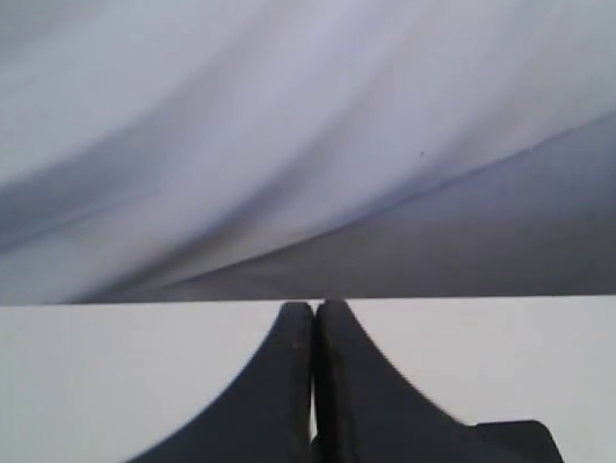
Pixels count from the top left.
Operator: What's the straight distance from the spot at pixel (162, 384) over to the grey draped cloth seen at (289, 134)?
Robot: roughly 40.6 cm
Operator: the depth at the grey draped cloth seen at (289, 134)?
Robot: It's 85.5 cm away.
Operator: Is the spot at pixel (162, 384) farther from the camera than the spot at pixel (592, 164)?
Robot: No.
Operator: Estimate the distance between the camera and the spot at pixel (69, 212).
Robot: Approximately 93.7 cm.
